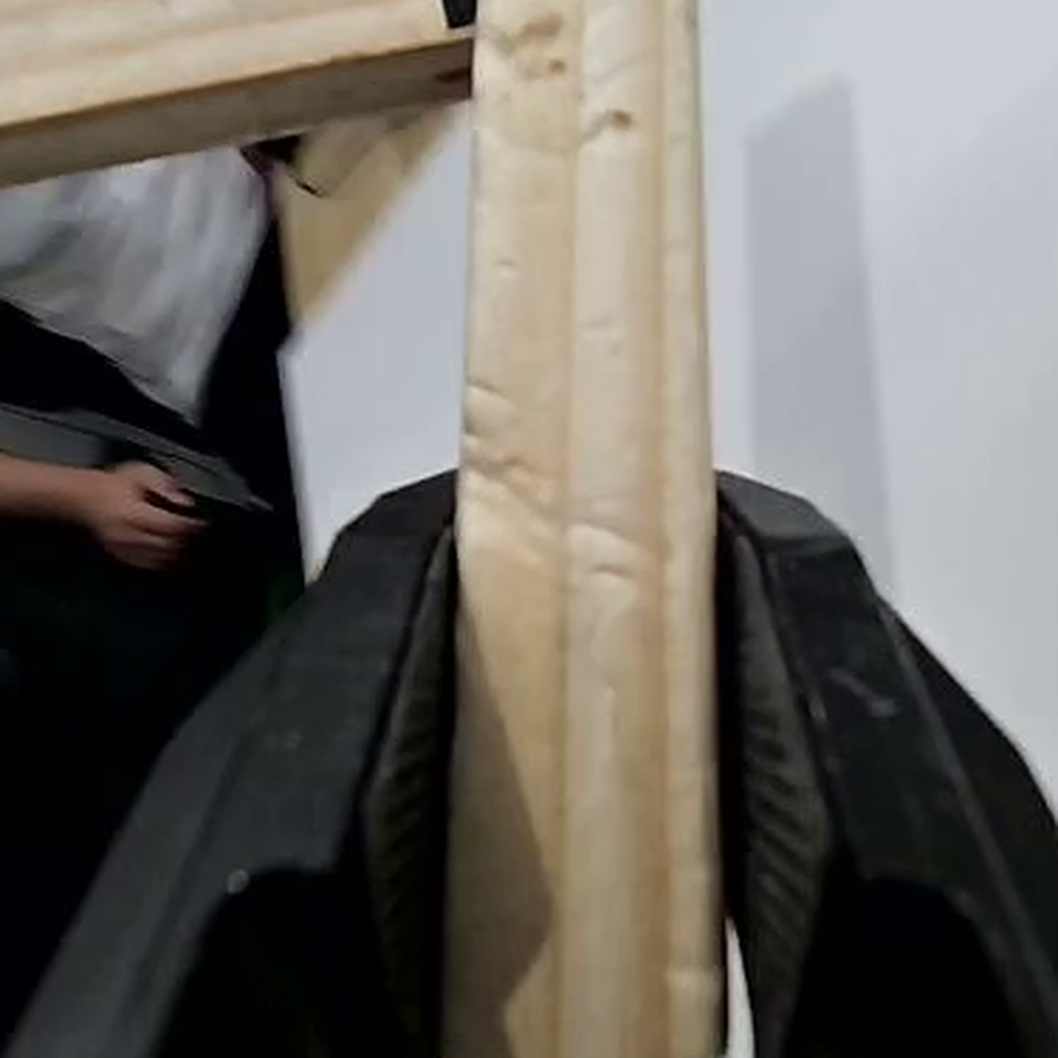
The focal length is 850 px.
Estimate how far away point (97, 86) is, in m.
0.109
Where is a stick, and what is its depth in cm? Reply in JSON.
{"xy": [585, 867], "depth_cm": 6.7}
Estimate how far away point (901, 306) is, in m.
0.197
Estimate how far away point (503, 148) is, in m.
0.085
